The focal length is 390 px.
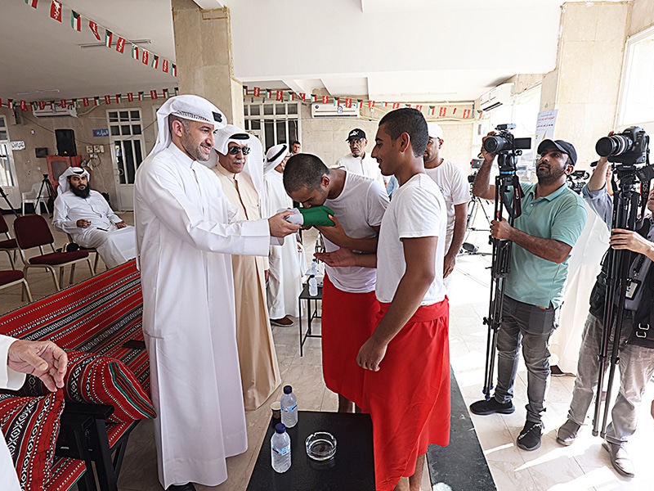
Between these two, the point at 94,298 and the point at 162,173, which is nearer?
the point at 162,173

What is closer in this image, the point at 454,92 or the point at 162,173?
the point at 162,173

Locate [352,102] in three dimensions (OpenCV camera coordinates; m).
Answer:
(0.63, -3.52, 9.62)

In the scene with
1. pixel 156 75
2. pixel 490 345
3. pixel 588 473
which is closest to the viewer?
pixel 588 473

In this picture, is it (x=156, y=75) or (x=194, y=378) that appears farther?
(x=156, y=75)

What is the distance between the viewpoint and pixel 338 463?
142 cm

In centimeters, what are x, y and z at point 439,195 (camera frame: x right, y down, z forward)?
(40, -18, 140)

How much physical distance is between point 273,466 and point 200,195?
1187 millimetres

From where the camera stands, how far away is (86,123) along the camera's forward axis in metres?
11.7

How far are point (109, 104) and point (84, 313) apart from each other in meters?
11.5

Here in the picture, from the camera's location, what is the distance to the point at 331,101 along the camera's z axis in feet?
31.7

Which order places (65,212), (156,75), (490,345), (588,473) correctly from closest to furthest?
1. (588,473)
2. (490,345)
3. (65,212)
4. (156,75)

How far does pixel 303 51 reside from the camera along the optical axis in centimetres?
399

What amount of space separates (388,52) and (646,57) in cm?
225

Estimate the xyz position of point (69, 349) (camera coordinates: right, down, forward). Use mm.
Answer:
(-1329, 536, 1992)

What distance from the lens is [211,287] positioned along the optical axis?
1835 mm

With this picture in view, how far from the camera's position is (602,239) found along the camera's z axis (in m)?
2.78

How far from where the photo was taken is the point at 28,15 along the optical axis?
4.52 meters

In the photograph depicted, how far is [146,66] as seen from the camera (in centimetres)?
741

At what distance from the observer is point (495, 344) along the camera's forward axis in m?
2.42

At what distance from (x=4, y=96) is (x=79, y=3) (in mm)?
8649

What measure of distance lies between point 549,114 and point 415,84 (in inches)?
158

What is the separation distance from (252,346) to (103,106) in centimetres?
1190
